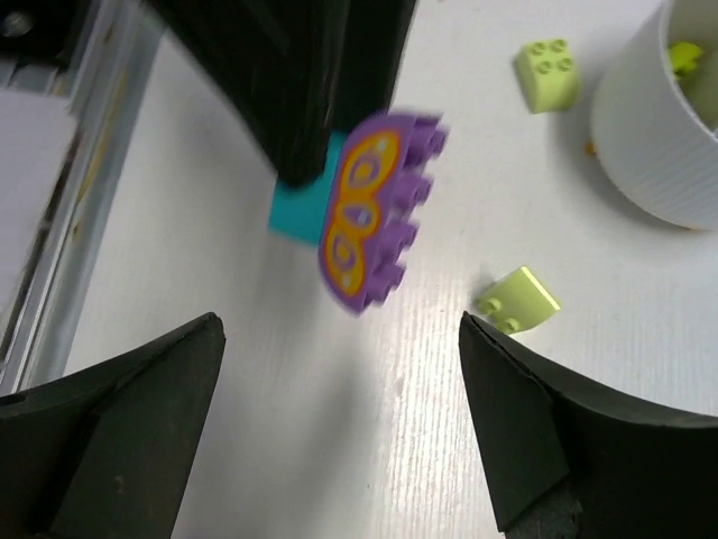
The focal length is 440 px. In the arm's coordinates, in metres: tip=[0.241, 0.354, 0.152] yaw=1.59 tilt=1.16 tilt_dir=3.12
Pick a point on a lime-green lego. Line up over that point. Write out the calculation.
Lime-green lego: at (544, 62)
Spot straight below the gripper: (332, 358)
Error right in the picture ~ 0.147 m
Error up in the picture ~ 0.209 m
Picture right, in the arm's axes = (cos(yaw), sin(yaw)) = (cos(1.59), sin(1.59)) = (-0.019, 1.000)
Picture up, in the arm's axes = (-sin(yaw), cos(yaw)) = (-1.000, -0.019)
Move = error right * picture right + error up * picture up = 0.147 * (-0.019, 1.000) + 0.209 * (-1.000, -0.019) = (-0.212, 0.143) m
Target = tip + move = (0.241, 0.354) + (-0.212, 0.143) = (0.029, 0.497) m
Distance to move = sqrt((-0.212)**2 + 0.143**2) = 0.256 m
Already lined up (within 0.02 m)? 0.256 >= 0.02, so no
